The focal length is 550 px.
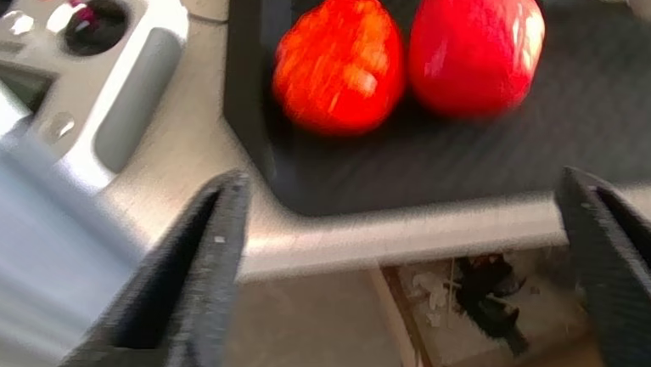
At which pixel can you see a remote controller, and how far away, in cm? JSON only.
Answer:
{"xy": [62, 46], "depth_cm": 38.8}

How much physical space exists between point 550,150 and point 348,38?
0.473 feet

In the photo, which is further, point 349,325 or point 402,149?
point 349,325

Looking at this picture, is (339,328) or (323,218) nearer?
(323,218)

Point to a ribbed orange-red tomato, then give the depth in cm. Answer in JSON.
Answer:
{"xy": [339, 62], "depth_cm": 33.0}

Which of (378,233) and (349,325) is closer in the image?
(378,233)

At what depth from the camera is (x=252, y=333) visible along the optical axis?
1.197 meters

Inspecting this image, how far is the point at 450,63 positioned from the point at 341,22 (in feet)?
0.234

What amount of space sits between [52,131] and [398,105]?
224 mm

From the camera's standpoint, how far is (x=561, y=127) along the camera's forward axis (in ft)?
1.149

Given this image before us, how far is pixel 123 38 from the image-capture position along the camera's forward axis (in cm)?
38.2

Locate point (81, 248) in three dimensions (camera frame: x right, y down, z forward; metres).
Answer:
(-0.116, 0.031, 0.266)

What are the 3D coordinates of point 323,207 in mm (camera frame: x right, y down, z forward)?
(-3, 15, 345)

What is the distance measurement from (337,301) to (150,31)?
0.907 m

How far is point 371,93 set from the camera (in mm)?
332

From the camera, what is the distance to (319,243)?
348mm

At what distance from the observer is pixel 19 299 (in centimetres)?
23.2

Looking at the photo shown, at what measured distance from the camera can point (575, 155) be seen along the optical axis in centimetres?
33.7

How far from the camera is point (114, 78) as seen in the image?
14.60 inches

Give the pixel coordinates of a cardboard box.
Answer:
[485, 319]
